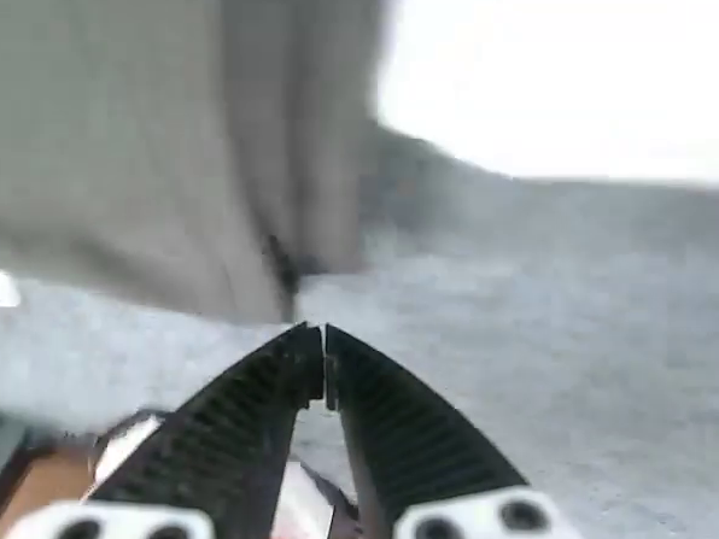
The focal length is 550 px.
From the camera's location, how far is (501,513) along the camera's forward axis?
0.078 meters

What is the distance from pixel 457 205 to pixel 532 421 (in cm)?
9.0

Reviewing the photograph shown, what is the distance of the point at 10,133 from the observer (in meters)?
0.127

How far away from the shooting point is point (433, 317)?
151 mm

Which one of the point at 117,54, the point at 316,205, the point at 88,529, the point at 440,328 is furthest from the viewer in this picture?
the point at 440,328

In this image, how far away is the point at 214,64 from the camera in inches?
4.26

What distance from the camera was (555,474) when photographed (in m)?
0.199

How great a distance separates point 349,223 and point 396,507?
69 millimetres

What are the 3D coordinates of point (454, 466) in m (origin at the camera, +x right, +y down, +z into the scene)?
(0.015, 0.032, 0.090)

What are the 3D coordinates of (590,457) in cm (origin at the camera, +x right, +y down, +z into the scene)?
(7.7, 6.3, 18.6)

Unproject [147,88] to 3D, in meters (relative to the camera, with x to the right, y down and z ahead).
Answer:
(-0.043, -0.037, 0.112)

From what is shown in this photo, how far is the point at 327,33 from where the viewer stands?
0.328 ft

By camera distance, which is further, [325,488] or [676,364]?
[325,488]

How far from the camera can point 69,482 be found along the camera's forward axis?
0.925 ft

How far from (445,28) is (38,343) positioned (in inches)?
7.31

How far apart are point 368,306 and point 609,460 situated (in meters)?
0.101

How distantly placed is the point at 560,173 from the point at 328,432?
0.451ft

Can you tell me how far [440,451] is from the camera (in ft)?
0.305

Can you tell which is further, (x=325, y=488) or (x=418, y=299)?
(x=325, y=488)

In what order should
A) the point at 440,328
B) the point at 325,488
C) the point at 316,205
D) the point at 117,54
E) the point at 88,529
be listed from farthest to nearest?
the point at 325,488
the point at 440,328
the point at 316,205
the point at 117,54
the point at 88,529

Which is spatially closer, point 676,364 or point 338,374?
point 338,374

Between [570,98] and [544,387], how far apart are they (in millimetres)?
92

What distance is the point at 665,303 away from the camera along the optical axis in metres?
0.132
